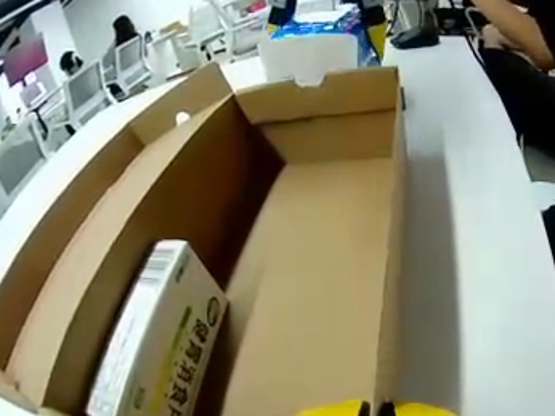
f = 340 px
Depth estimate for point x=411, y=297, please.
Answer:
19.5 cm.
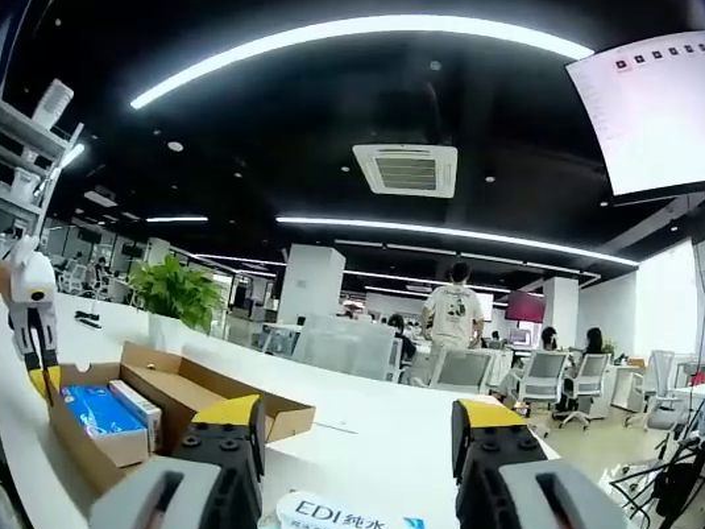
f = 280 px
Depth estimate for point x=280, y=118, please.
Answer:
240.8 cm.
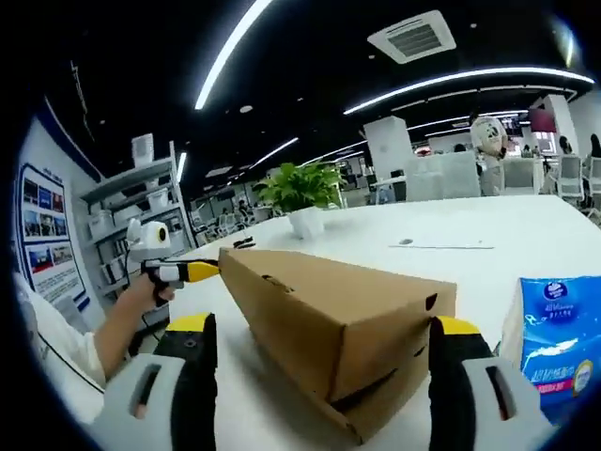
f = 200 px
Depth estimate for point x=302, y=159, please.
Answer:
565.1 cm.
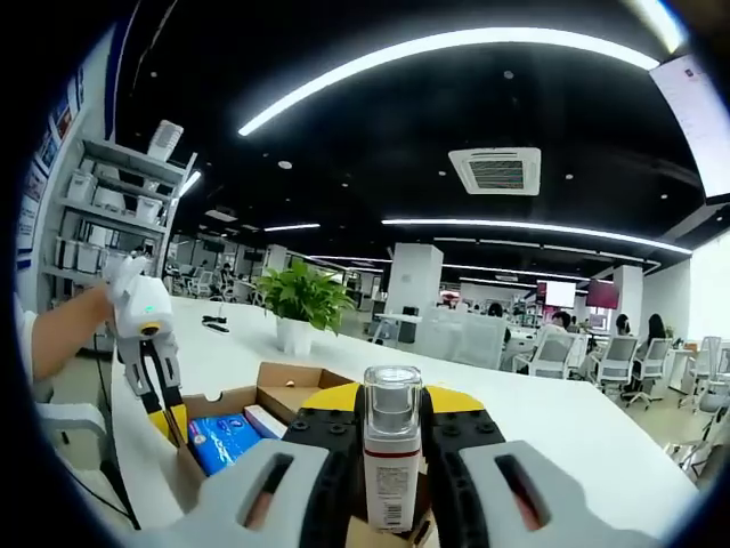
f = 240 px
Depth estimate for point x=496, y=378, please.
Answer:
82.0 cm.
